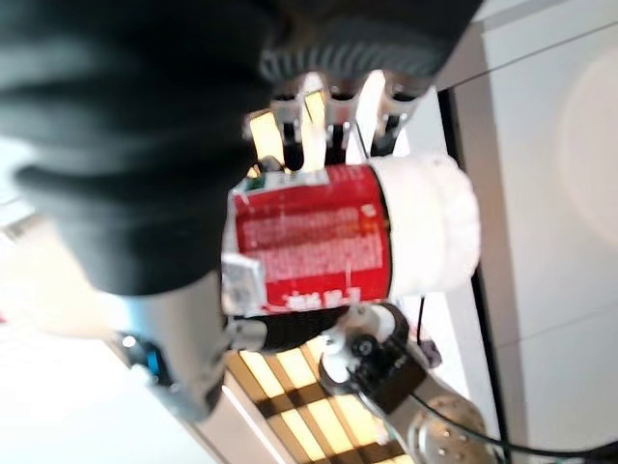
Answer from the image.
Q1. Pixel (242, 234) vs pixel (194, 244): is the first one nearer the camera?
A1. No

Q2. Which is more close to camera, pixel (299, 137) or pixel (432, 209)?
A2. Pixel (432, 209)

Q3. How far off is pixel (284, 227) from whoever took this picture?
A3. About 11.3 centimeters

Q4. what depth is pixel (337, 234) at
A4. About 11.1 centimeters

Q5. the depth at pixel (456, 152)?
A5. About 43.0 centimeters

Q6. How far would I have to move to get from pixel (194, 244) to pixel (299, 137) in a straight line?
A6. About 10.0 centimeters

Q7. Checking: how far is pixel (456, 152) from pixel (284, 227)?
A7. About 41.1 centimeters

